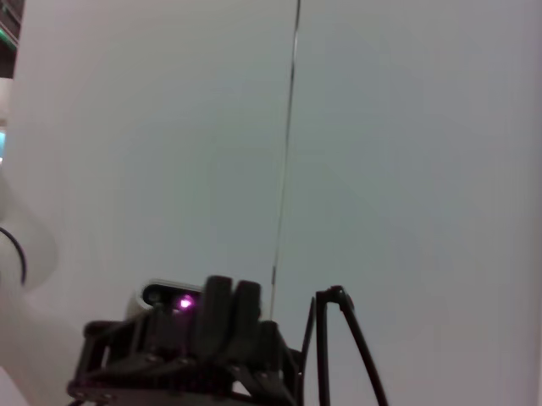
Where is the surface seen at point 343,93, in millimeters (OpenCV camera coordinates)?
(80, -133, 613)

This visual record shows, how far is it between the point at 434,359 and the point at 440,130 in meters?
0.27

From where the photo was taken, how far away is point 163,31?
0.61m

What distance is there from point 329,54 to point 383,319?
31.9 centimetres

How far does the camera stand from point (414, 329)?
59.1cm

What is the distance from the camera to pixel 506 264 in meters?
0.60

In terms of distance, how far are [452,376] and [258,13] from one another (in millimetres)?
478

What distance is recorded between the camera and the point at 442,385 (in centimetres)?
58.2

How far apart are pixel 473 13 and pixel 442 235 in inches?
10.71

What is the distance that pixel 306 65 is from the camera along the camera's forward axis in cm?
61.5

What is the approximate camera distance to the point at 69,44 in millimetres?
612

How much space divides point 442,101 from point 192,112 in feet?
0.98

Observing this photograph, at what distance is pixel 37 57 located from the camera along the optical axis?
610 mm

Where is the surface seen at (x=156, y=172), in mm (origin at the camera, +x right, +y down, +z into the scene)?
(-141, -37, 602)

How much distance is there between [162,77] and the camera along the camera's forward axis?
24.04 inches

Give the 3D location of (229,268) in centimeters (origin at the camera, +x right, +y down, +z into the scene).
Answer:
(-5.4, 7.5, 59.3)

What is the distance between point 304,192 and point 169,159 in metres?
0.16

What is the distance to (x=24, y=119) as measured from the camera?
0.60m
